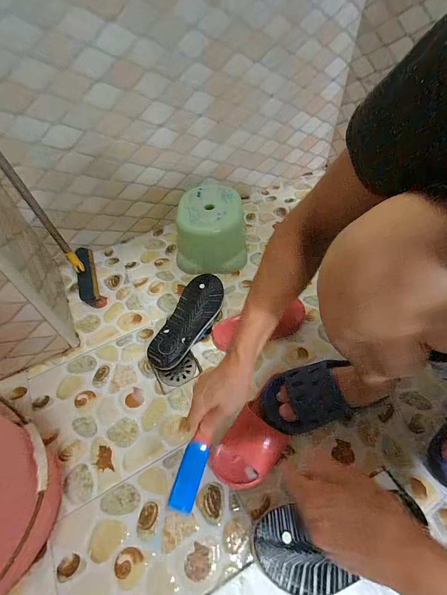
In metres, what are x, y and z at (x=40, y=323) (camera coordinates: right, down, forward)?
(-0.380, 0.055, 0.591)

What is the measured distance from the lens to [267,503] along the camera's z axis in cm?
48.4

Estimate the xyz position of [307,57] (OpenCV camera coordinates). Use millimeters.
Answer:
(234, -670, 794)

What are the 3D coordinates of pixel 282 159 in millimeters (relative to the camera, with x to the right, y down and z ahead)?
(212, -498, 1028)

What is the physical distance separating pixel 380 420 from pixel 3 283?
74.3 centimetres

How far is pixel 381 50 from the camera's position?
865 millimetres

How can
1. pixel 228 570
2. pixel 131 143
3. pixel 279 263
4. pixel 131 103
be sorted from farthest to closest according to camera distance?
pixel 131 143 > pixel 131 103 > pixel 228 570 > pixel 279 263

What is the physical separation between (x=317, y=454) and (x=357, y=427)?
100 mm

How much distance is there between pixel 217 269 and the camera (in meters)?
0.795

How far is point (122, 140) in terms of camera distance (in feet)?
2.386

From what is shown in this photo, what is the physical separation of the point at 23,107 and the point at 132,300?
48.3cm

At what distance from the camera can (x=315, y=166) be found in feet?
3.669

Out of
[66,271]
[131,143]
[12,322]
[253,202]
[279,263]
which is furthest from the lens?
[253,202]

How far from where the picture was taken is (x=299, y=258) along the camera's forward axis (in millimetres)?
382

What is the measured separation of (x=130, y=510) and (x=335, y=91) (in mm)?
1259

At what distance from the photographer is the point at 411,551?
0.213m

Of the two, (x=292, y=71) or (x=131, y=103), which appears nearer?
(x=131, y=103)

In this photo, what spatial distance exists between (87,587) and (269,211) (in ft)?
3.294

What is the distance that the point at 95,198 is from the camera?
0.795 m

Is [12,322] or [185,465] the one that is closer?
[185,465]

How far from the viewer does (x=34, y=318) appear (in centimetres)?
57.5

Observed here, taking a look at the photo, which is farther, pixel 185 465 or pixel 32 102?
pixel 32 102

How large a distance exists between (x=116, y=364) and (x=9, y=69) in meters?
0.637
